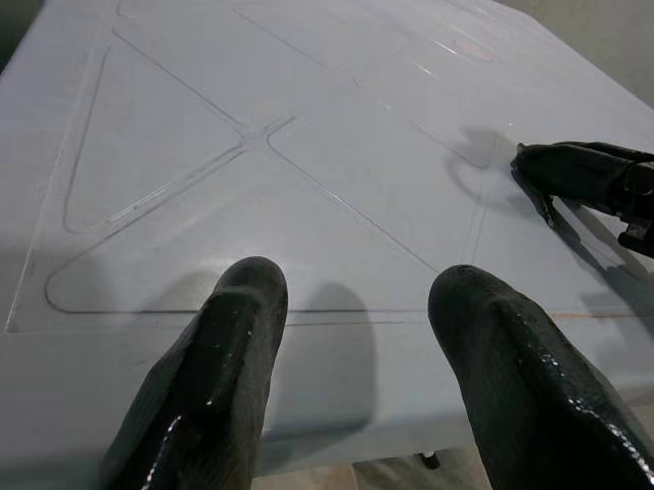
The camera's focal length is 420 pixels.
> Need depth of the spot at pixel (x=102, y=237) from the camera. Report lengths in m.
Around 0.124 m.
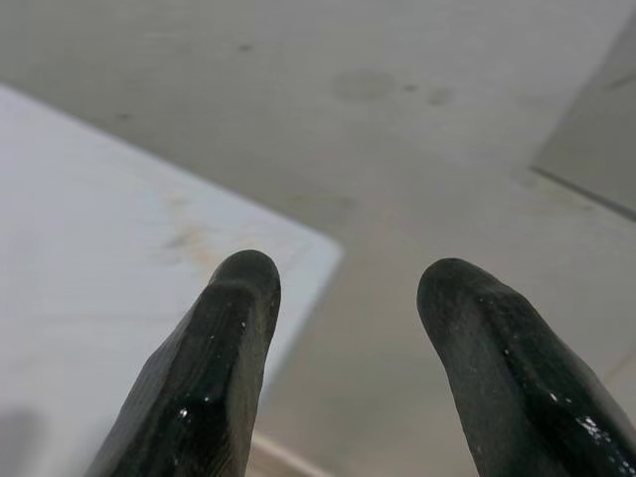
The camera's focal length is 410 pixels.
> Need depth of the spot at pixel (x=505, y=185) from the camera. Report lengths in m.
Around 0.533 m.
